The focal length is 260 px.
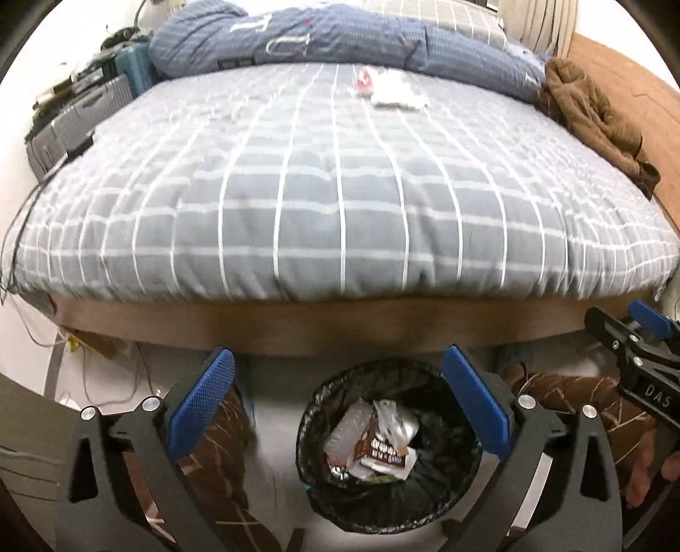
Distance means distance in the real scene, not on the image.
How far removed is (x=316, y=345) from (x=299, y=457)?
163mm

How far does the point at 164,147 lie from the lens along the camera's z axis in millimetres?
243

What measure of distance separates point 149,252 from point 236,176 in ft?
0.34

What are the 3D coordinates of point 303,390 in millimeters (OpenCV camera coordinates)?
(-84, 270, 594)

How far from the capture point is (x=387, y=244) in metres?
0.19

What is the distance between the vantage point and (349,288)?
0.651 feet

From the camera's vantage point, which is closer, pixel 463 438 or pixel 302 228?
pixel 302 228

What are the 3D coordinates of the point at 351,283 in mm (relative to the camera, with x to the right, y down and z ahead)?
(11, 3, 196)

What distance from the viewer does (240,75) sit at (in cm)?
56.7

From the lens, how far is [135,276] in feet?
0.63

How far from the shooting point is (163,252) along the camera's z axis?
0.19 m

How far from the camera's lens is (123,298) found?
8.27 inches

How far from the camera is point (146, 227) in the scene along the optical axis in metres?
0.18

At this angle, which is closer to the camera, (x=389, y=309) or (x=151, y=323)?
(x=389, y=309)

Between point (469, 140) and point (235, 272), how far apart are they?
320 millimetres

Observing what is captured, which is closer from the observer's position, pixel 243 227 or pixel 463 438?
pixel 243 227

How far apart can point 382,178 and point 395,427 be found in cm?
45.3

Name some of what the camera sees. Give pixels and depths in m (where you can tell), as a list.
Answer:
- brown garment (595, 119)
- crumpled white tissue (397, 91): 0.318 m
- rolled blue duvet (319, 38)
- small red-and-white wrapper (365, 83): 0.332 m
- black-lined trash bin (465, 467): 0.291 m
- grey checked cover (340, 191): 0.194 m
